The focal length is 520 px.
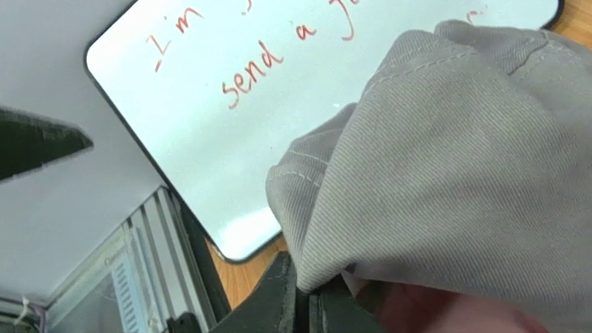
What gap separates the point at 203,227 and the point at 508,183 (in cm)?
46.5

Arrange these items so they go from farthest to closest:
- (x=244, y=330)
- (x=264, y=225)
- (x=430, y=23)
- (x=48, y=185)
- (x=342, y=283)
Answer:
1. (x=48, y=185)
2. (x=264, y=225)
3. (x=430, y=23)
4. (x=342, y=283)
5. (x=244, y=330)

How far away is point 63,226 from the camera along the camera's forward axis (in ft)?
2.47

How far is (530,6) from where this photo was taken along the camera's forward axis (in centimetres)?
48.4

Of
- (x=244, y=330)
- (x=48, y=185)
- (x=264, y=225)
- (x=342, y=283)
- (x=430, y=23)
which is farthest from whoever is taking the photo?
(x=48, y=185)

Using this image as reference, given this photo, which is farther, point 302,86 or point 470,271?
point 302,86

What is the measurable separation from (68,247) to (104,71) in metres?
0.33

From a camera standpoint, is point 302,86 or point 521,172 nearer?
point 521,172

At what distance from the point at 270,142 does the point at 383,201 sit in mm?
426

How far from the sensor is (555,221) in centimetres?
13.3

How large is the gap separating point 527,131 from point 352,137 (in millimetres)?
44

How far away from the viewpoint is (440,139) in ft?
0.42

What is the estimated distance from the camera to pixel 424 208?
0.12 m

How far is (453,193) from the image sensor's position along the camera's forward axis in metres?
0.12

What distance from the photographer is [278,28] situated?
54.1 cm

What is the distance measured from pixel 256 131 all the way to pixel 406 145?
16.81 inches

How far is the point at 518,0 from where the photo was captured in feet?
1.60

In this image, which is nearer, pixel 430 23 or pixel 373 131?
pixel 373 131

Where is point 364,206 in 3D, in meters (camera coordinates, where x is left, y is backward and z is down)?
(-0.016, -0.121, 0.009)

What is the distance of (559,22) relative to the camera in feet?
1.62

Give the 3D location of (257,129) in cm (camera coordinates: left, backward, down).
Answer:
(3.9, -54.7, -3.8)

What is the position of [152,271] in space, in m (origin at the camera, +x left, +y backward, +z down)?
(0.192, -0.699, 0.142)

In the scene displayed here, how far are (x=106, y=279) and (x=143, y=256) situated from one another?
0.261 feet
